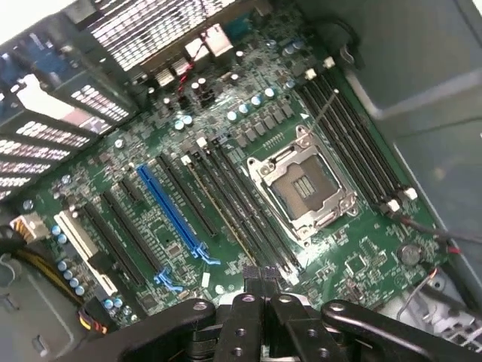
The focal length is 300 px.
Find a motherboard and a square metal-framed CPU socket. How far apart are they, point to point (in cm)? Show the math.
Motherboard: pixel (258, 164), depth: about 27.8 cm
Square metal-framed CPU socket: pixel (306, 191), depth: about 28.4 cm
Gap across the image: about 5.3 cm
Depth gap = 28.4 - 27.8 = 0.6 cm
Total distance = sqrt(gap across the image^2 + depth gap^2) = sqrt(5.3^2 + 0.6^2) = 5.3 cm
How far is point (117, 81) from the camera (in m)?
0.230
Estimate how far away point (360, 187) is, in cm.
28.3
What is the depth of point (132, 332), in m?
0.083
